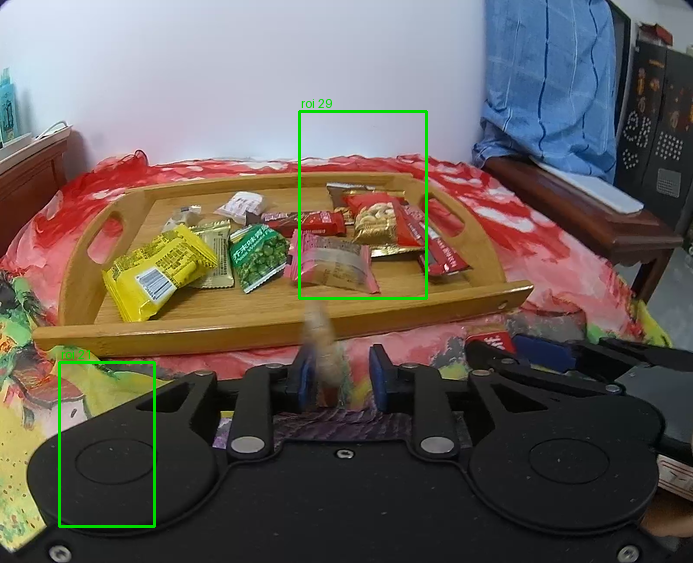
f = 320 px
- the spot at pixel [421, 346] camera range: 8 in.
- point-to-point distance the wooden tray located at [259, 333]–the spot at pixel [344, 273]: 3 in.
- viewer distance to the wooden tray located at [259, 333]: 7 in.
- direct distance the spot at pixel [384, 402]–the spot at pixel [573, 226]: 20 in.
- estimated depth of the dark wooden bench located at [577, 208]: 17 in.
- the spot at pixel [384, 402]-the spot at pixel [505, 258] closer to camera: The spot at pixel [384, 402].
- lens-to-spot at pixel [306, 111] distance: 24 in.
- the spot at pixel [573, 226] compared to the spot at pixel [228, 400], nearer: The spot at pixel [228, 400].
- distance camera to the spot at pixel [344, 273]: 9 in.
